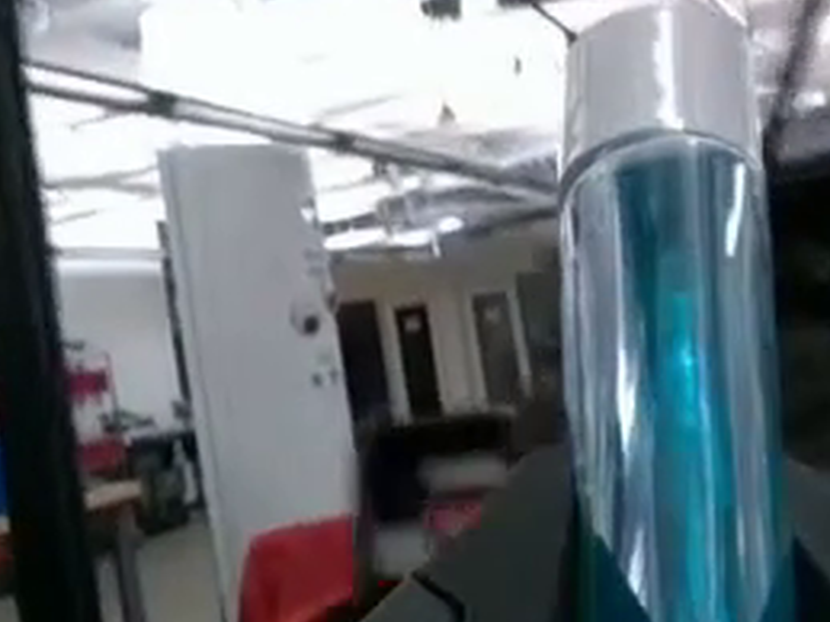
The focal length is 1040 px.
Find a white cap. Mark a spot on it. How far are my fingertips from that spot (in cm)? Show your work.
Where the fingertips would meet: at (659, 492), depth ≈ 10.9 cm
White cap: at (655, 65), depth ≈ 10.3 cm
Ahead = object depth - fingertip depth = 10.3 - 10.9 = -0.6 cm
Right of the fingertips ≈ -0.1 cm
Down from the fingertips ≈ -4.3 cm
Total distance = √(ahead² + right² + down²) = √((-0.6)² + (-0.1)² + (-4.3)²) = 4.3 cm
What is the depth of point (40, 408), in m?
0.571
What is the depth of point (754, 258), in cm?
9.5
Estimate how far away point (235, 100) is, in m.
4.485
